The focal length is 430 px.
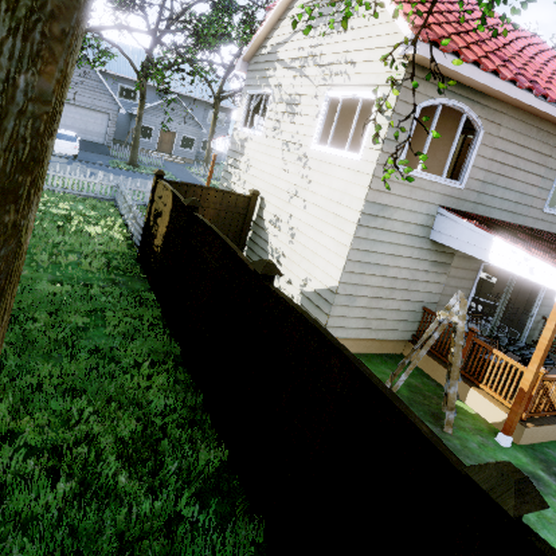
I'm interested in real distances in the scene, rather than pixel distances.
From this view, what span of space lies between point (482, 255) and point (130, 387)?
6.74m

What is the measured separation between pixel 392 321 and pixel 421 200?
2828 mm

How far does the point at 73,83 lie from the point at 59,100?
34064mm

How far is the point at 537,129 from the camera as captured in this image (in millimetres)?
9840

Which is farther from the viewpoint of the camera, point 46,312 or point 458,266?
point 458,266

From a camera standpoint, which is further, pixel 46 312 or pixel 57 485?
pixel 46 312

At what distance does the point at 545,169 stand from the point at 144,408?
1042cm

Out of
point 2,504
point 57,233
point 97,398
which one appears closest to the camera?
point 2,504

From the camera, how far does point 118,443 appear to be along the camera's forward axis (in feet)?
17.6

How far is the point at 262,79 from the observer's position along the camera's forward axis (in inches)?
511

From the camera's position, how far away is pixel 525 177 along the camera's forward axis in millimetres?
10263

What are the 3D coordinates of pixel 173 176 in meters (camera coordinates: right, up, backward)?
(-7.49, 7.38, -29.88)

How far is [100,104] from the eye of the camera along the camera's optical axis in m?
30.4

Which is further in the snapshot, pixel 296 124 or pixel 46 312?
pixel 296 124

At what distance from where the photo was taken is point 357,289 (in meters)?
9.26

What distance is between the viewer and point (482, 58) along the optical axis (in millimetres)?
8049

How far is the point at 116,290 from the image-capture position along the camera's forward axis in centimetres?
937

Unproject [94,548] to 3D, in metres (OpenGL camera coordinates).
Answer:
(-1.70, -2.45, -4.24)

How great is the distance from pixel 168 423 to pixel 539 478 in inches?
233

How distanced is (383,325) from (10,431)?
738 cm

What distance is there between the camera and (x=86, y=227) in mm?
12794

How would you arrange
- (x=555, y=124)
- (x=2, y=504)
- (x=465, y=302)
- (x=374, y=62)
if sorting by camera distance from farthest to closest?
1. (x=555, y=124)
2. (x=374, y=62)
3. (x=465, y=302)
4. (x=2, y=504)

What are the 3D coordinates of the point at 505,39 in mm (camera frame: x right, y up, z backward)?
(5766, 6070, -10460)
